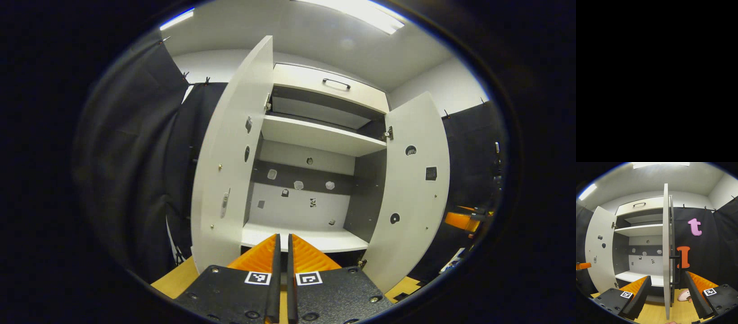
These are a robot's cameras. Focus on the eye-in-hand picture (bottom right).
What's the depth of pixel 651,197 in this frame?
Approx. 21.4 in.

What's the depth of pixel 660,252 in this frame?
Approx. 29.0 in.

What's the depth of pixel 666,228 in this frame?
Approx. 7.4 in.

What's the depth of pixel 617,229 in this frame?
Approx. 21.7 in.

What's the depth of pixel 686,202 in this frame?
Approx. 52.3 in.

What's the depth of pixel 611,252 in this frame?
Approx. 21.4 in.

